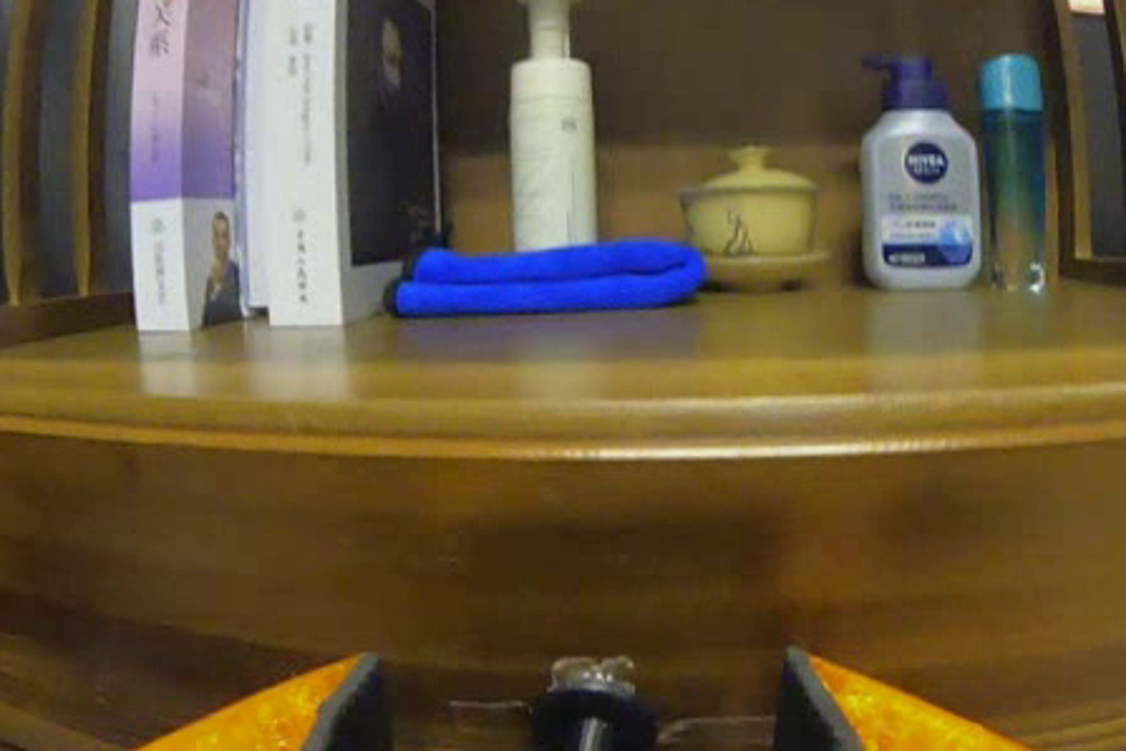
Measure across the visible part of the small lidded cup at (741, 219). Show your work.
Physical size ≈ 6.8 cm
Endpoints: (687, 222), (818, 216)
Apparent size = √((818 − 687)² + (222 − 216)²) = 131 px
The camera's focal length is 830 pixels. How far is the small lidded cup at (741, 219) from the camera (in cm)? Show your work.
Depth = focal length × physical size ÷ apparent size = 830 × 6.8 ÷ 131 = 43.1 cm
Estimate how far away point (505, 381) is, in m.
0.195
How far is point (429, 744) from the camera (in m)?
0.171
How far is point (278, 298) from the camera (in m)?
0.331
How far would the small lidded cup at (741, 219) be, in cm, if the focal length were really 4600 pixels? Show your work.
Depth = focal length × physical size ÷ apparent size = 4600 × 6.8 ÷ 131 = 238.8 cm
